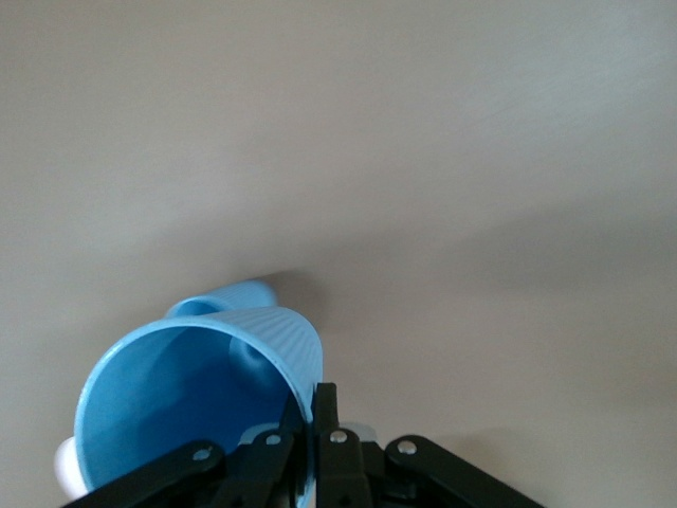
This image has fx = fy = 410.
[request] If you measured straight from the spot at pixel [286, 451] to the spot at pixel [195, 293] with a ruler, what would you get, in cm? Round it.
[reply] about 41 cm
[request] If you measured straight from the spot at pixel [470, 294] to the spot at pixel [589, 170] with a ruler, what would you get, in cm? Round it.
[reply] about 16 cm
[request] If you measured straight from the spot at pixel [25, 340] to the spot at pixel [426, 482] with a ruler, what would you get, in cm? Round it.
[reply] about 65 cm
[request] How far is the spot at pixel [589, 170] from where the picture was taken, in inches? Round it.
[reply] about 15 in
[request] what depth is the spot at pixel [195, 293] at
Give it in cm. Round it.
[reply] about 49 cm
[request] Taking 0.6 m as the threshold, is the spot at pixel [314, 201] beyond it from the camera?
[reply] no
